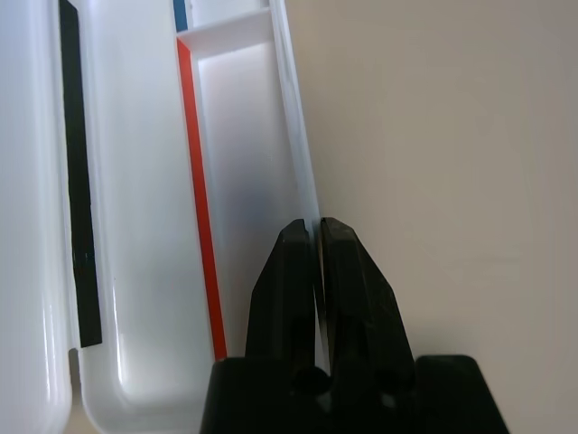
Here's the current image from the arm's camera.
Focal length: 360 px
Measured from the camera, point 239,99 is 13.0 cm away.
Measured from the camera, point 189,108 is 12.9 cm away.
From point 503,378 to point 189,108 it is 14.6 cm.
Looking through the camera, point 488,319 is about 12.6 cm away.
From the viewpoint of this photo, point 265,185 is 12.4 cm away.
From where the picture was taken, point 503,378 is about 12.3 cm away.
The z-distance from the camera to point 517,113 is 13.5 cm.
